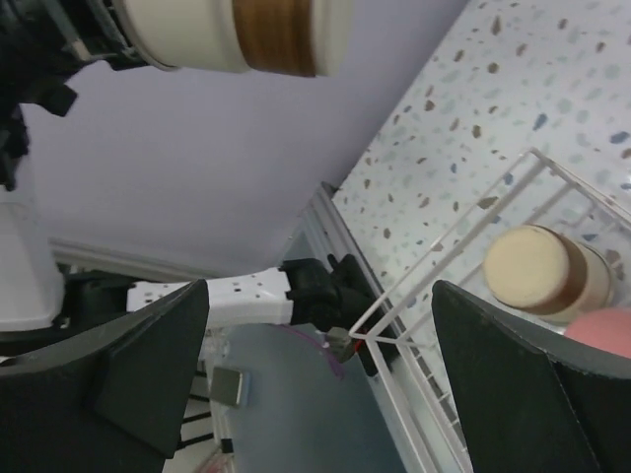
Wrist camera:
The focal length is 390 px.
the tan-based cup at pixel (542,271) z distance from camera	282 millimeters
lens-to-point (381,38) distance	626 millimeters
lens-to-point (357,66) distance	646 millimeters
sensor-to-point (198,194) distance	721 millimeters
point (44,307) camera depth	379 millimeters
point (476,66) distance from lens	549 millimeters
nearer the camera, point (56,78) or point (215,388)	point (56,78)
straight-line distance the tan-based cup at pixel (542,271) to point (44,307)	449 millimeters
